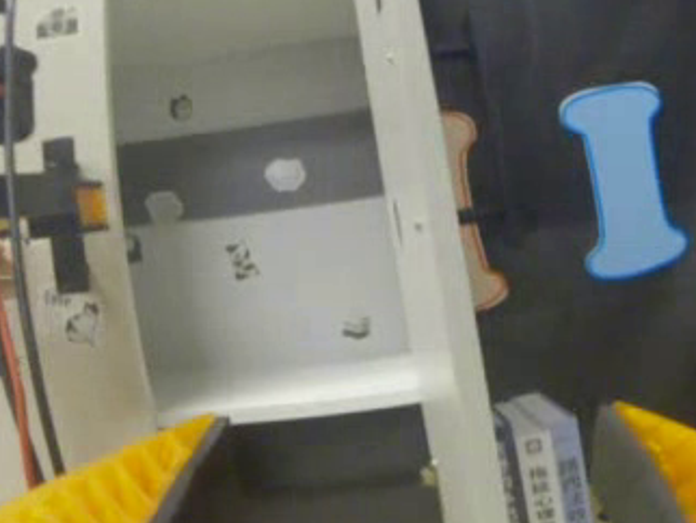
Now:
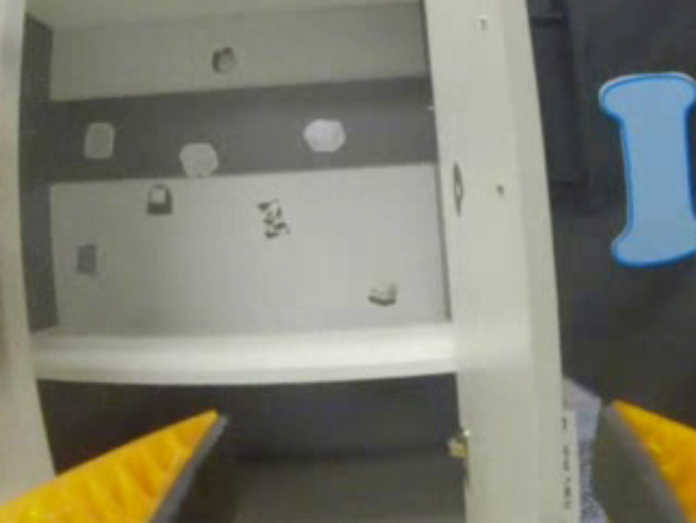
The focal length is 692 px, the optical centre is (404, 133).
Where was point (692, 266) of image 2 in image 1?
[671, 274]
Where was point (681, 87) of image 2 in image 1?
[644, 96]
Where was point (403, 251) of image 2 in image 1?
[370, 284]
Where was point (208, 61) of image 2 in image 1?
[166, 109]
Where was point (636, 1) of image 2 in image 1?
[591, 13]
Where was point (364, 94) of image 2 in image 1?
[319, 130]
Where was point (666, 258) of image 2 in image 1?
[642, 268]
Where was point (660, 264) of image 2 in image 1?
[636, 275]
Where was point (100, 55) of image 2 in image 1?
hidden
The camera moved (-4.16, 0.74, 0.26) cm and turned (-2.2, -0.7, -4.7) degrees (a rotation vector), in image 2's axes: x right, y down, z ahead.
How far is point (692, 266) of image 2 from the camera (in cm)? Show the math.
Same point in image 1: (671, 274)
Lens distortion: too large to triangulate
Depth: about 97.9 cm
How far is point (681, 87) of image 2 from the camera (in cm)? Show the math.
Same point in image 1: (644, 96)
Lens distortion: too large to triangulate
Depth: about 100.8 cm
